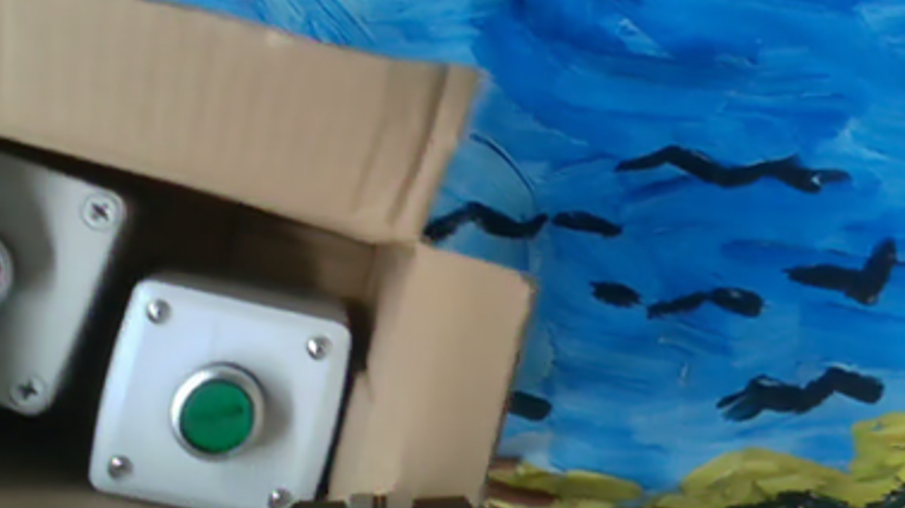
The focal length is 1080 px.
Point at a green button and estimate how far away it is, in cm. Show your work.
Pixel: (219, 406)
Edge pixels: (180, 416), (254, 416)
Apparent span = 254 - 180 = 74 px
Real span: about 2.3 cm
Distance from the camera = focal length * real span / apparent span = 1080 * 2.3 / 74 = 33.6 cm
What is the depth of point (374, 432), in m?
0.32
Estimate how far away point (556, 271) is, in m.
0.44
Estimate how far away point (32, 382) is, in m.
0.34
